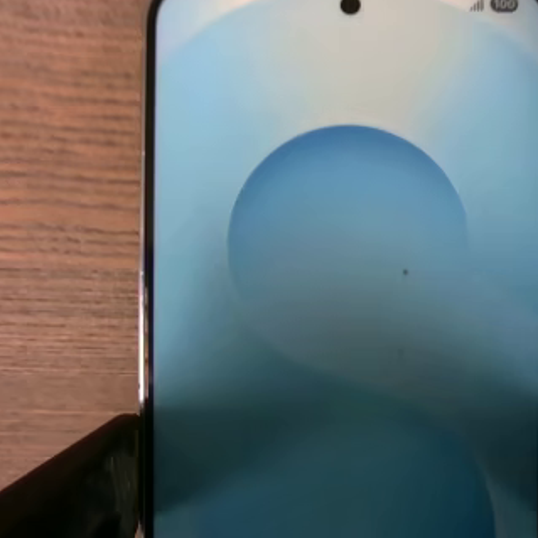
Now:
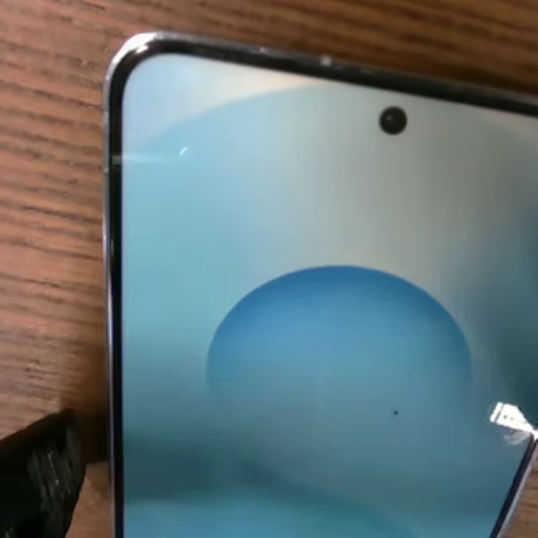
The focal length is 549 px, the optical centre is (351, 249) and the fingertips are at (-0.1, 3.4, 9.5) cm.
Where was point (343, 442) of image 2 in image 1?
[358, 318]
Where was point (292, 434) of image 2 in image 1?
[319, 315]
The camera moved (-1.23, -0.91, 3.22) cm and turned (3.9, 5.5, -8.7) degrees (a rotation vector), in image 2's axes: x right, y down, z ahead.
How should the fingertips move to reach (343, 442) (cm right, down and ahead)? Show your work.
Same point in image 1: (358, 318)
Lens distortion: small
With the camera's turn undone = (358, 318) rotated by (-3.9, -5.5, 8.7) degrees = (292, 353)
Disparity in y = 353 − 442 = -89 px
Pixels from centre = 353 − 249 = 104 px
Depth = (focal length × move down − pixels from centre × move ahead) / disparity = (549 × (-0.91) − 104 × 3.22) / (-89) = (-499.59 − 334.88) / (-89) = -834.47 / (-89) = 9.4 cm
Right of the camera = (x − centre x) × depth / focal length = (343 − 351) × 9.4 / 549 = -0.1 cm
Down from the camera = (y − centre y) × depth / focal length = (442 − 249) × 9.4 / 549 = 3.3 cm
Offset = (right, down, depth) − fingertips = (-0.1, 3.3, 9.4) − (-0.1, 3.4, 9.5) = (0.0, -0.1, -0.1) cm
Between the fingers? yes
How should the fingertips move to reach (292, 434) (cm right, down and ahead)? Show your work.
Same point in image 1: (319, 315)
Lens distortion: small
With the camera's turn undone = (319, 315) rotated by (-3.9, -5.5, 8.7) degrees = (252, 344)
Disparity in y = 344 − 434 = -90 px
Pixels from centre = 344 − 249 = 95 px
Depth = (focal length × move down − pixels from centre × move ahead) / disparity = (549 × (-0.91) − 95 × 3.22) / (-90) = (-499.59 − 305.9) / (-90) = -805.49 / (-90) = 8.9 cm
Right of the camera = (x − centre x) × depth / focal length = (292 − 351) × 8.9 / 549 = -1.0 cm
Down from the camera = (y − centre y) × depth / focal length = (434 − 249) × 8.9 / 549 = 3.0 cm
Offset = (right, down, depth) − fingertips = (-1.0, 3.0, 8.9) − (-0.1, 3.4, 9.5) = (-0.9, -0.4, -0.6) cm
Between the fingers? yes
